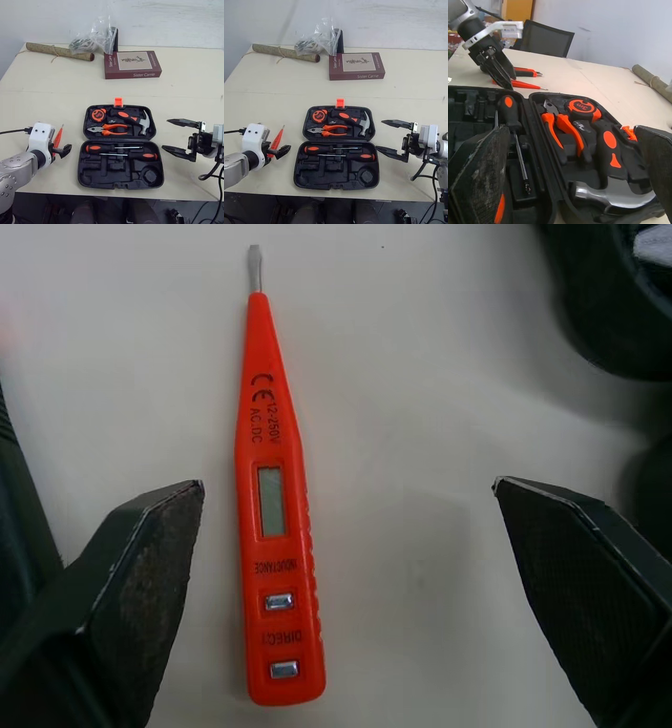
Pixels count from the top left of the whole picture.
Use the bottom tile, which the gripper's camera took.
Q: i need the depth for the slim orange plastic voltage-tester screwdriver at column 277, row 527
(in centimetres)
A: roughly 10 centimetres
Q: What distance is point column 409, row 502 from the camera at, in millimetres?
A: roughly 108 millimetres
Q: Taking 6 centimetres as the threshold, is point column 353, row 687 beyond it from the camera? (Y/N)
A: Y
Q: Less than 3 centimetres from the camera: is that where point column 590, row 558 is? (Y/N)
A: N
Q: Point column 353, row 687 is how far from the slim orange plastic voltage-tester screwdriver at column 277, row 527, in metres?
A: roughly 0.04 metres
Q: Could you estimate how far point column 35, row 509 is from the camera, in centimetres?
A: roughly 10 centimetres
